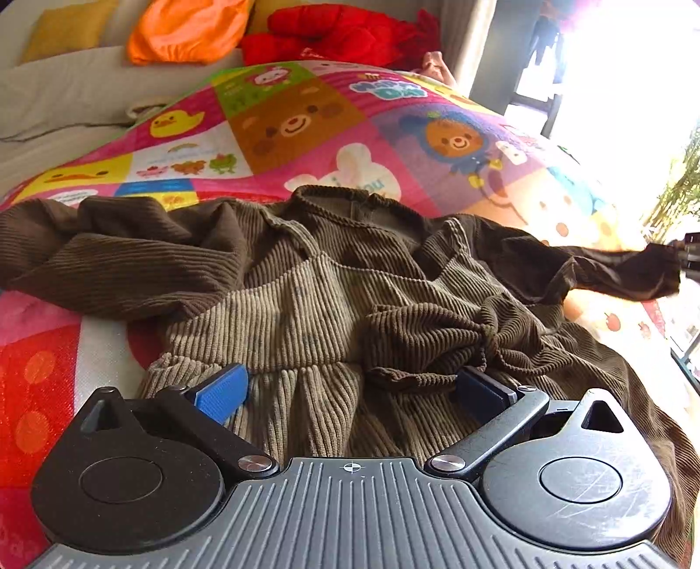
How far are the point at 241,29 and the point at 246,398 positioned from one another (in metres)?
1.050

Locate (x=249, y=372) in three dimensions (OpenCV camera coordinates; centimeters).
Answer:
(-4.9, 3.9, 14.9)

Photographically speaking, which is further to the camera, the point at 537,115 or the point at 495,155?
the point at 537,115

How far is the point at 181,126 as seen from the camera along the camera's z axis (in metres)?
0.526

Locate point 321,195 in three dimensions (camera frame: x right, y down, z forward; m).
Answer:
(-0.031, -0.095, 0.319)

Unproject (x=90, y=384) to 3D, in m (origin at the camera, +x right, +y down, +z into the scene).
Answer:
(-0.125, 0.045, 0.115)

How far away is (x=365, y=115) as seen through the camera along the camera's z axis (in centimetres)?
44.5

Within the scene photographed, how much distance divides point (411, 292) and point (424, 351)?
0.051 m

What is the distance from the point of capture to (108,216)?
18.2 cm

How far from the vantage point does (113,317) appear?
14.7 centimetres

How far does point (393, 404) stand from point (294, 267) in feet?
0.352

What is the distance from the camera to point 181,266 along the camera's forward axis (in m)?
0.158

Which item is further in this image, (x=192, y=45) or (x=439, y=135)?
(x=192, y=45)

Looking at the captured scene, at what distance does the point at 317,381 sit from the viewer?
0.500 feet

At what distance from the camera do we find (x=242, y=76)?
58.9 cm

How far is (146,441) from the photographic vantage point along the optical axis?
6.1 cm

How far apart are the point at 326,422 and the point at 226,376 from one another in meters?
0.049

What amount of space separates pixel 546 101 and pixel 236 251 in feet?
9.727

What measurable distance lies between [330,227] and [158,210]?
140 mm

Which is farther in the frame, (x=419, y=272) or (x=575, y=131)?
(x=575, y=131)

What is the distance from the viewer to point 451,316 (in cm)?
17.7

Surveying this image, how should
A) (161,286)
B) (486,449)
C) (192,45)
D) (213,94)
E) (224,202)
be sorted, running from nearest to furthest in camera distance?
1. (486,449)
2. (161,286)
3. (224,202)
4. (213,94)
5. (192,45)

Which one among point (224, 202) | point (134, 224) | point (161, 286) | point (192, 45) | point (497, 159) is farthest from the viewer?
point (192, 45)
